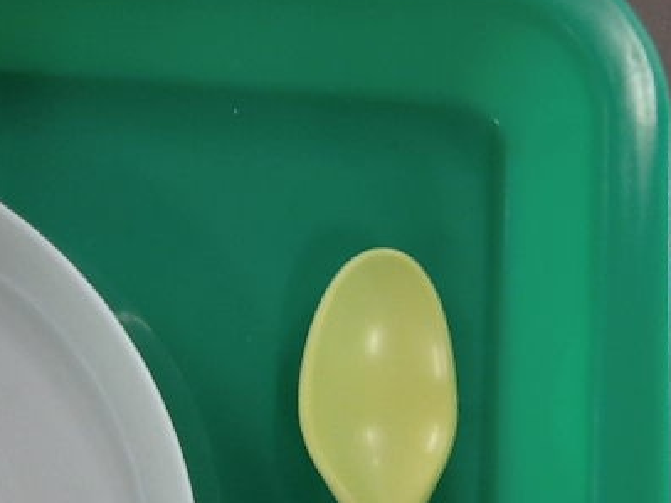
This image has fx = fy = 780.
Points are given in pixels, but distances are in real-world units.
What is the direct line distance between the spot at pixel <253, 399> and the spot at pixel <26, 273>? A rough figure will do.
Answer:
2 inches.
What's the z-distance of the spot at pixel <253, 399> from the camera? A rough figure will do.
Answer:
7 inches.
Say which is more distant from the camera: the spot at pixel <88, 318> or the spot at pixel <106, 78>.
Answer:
The spot at pixel <106, 78>.
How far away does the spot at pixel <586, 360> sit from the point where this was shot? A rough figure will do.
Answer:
6 inches.
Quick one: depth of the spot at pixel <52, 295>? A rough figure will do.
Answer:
6 inches.
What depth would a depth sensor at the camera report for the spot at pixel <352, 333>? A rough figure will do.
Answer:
6 inches.
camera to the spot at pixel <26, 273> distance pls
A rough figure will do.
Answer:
6 inches.
